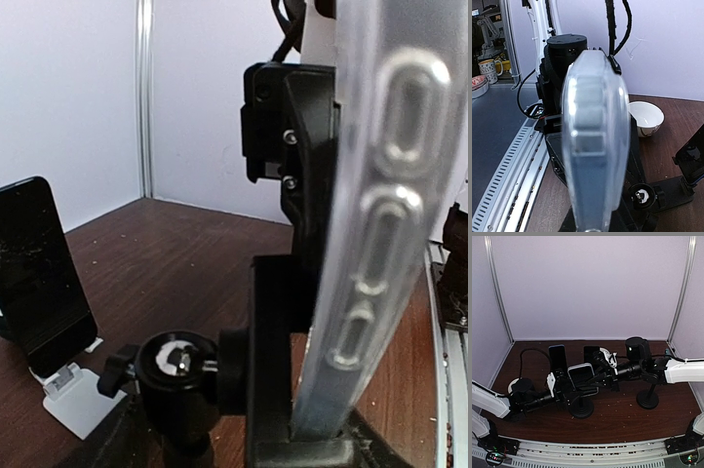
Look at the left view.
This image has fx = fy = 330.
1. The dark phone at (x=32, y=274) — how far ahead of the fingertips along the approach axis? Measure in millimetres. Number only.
116
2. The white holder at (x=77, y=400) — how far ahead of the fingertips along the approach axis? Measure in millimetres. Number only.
122
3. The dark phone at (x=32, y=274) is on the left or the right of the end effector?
left
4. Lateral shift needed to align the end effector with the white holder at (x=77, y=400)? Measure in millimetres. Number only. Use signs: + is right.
-153
